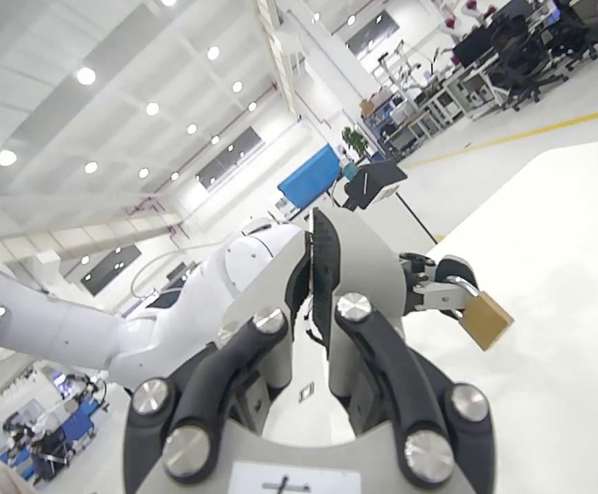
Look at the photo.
Tell me how far it is between pixel <530, 385> and pixel <324, 42>. I need it in feet. Tell me briefly.
Answer: 18.1 ft
What's the straight distance from pixel <313, 168> over to pixel <480, 34>? I need it in feet. Tell me briefly.
Answer: Straight line: 13.0 ft.
Tell me the distance from the camera to pixel <530, 385>. I need it in feet. Tell me briefly.
Answer: Its depth is about 0.9 ft.
